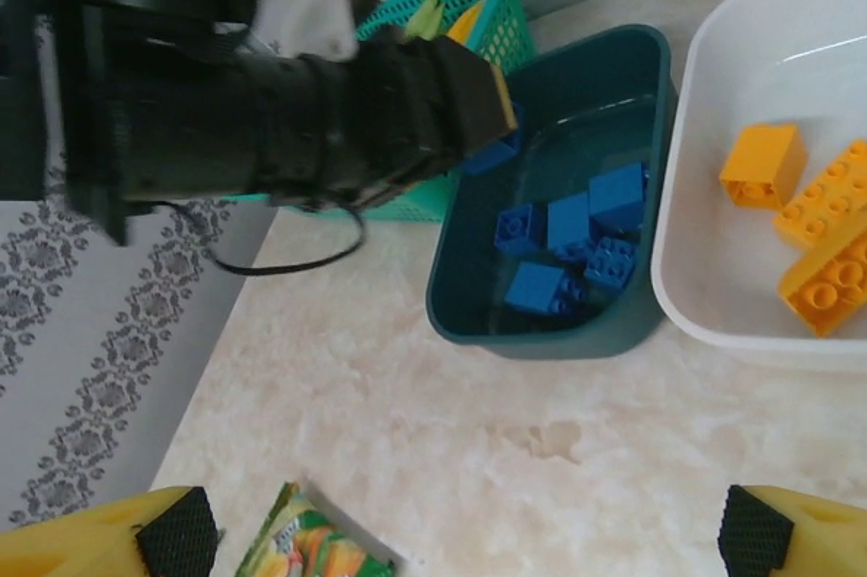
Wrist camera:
the orange-yellow brick seen at (866, 177) forward separation from the fingertips along the gripper's pointing direction:
227mm
L/R of the orange-yellow brick seen at (866, 177) w.r.t. gripper:
right
